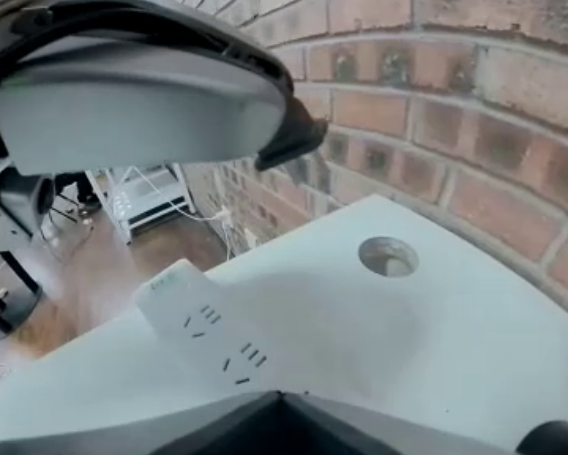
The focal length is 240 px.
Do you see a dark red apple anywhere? nope
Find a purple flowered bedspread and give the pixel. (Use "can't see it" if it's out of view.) can't see it
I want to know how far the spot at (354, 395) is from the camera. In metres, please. 0.12 meters
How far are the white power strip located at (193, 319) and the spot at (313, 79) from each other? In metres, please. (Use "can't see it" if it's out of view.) 0.36 meters
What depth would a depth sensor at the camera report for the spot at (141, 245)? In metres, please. 1.55 meters
